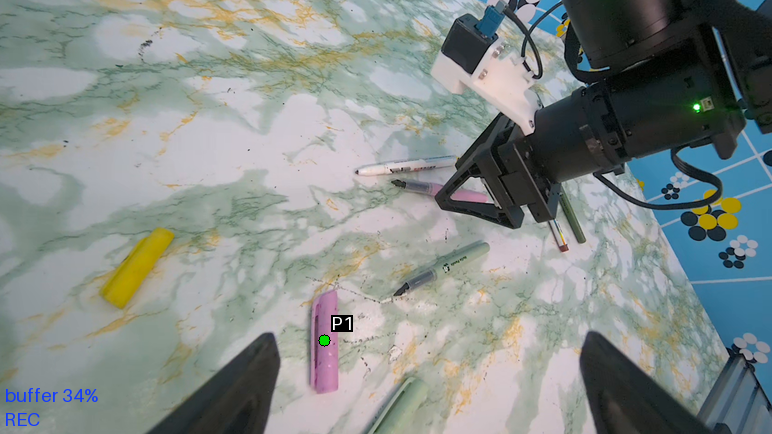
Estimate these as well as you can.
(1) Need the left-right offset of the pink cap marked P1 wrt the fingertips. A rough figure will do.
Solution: Left by 7 cm.
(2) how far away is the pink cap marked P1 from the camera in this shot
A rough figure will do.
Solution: 20 cm.
